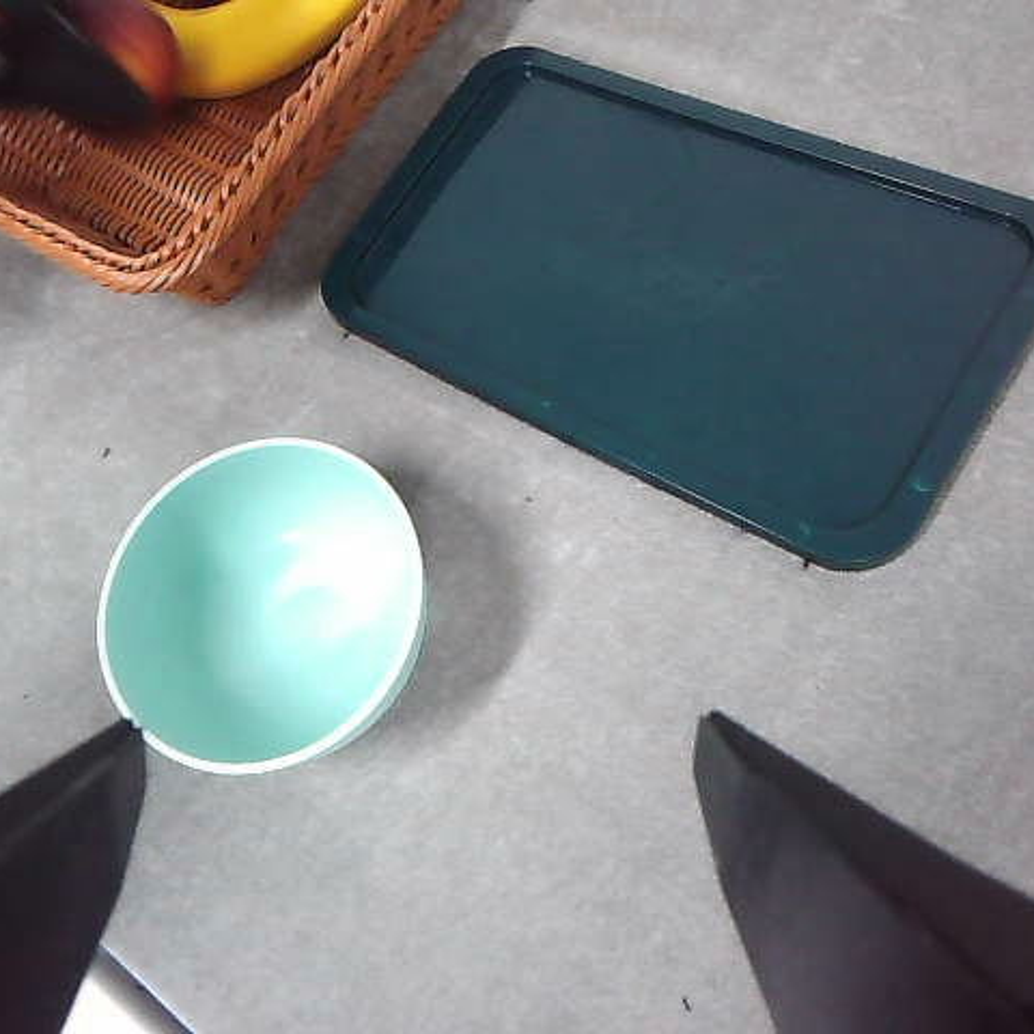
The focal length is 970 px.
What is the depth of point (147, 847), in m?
0.370
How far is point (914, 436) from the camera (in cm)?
34.6
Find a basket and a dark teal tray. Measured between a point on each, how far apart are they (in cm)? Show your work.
Basket: pixel (179, 173), depth ≈ 48.8 cm
Dark teal tray: pixel (696, 291), depth ≈ 39.1 cm
Difference in the image plane ≈ 24.5 cm
Depth difference = 48.8 − 39.1 = 9.7 cm
Straight-line distance = √(difference in the image plane² + depth difference²) = √(24.5² + 9.7²) = 26.4 cm
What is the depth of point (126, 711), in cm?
33.5
